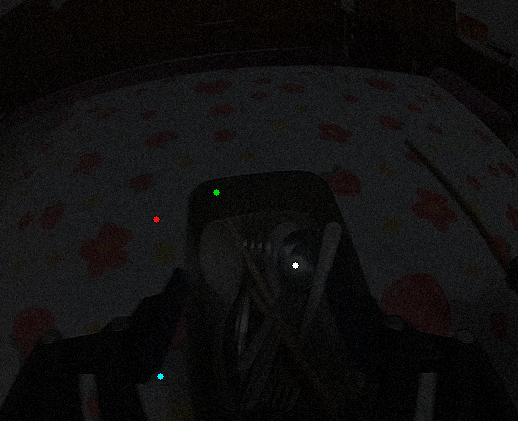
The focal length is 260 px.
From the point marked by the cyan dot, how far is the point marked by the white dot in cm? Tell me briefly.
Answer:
Approximately 14.2 centimetres.
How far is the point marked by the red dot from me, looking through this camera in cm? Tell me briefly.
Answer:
27.0 centimetres from the camera.
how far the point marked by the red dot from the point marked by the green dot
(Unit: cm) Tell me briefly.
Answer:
About 8.7 centimetres, straight-line.
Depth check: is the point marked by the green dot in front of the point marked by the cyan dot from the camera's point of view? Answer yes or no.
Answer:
no
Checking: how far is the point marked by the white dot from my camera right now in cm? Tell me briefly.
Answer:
19.7 centimetres.
